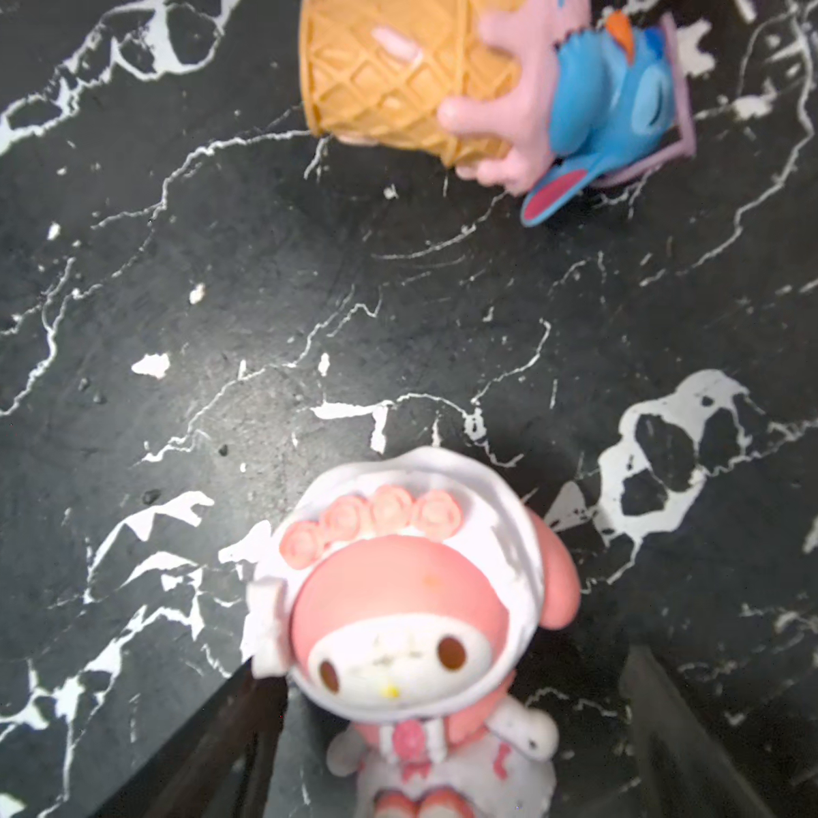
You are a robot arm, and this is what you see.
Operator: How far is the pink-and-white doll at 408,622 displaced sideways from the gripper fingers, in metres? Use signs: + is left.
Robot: +0.008
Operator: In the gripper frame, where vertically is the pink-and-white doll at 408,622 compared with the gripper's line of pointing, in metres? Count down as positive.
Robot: -0.029
